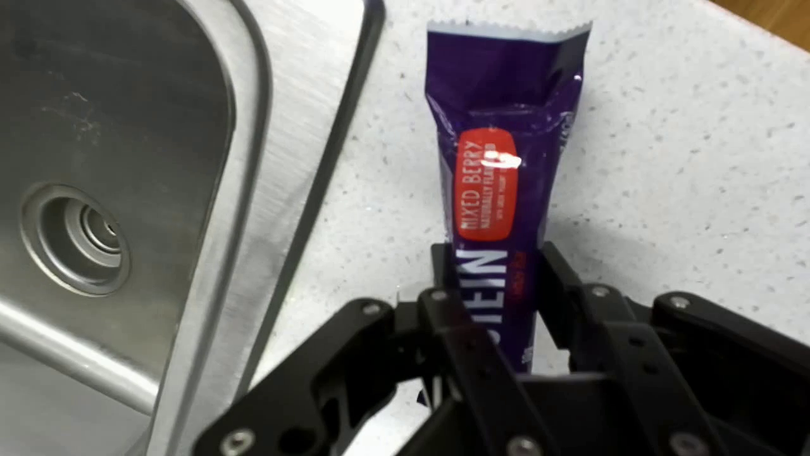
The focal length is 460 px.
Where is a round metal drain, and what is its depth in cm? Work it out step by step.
Pixel: (74, 239)
Endpoints: (25, 199), (123, 282)
Span in pixels = sqrt((123 - 25)**2 + (282 - 199)**2) = 128 px
Actual span ~ 10.9 cm
Distance = focal length * actual span / span in pixels = 460 * 10.9 / 128 = 39.2 cm
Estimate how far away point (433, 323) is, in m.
0.11
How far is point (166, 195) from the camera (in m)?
0.38
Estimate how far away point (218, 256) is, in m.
0.25
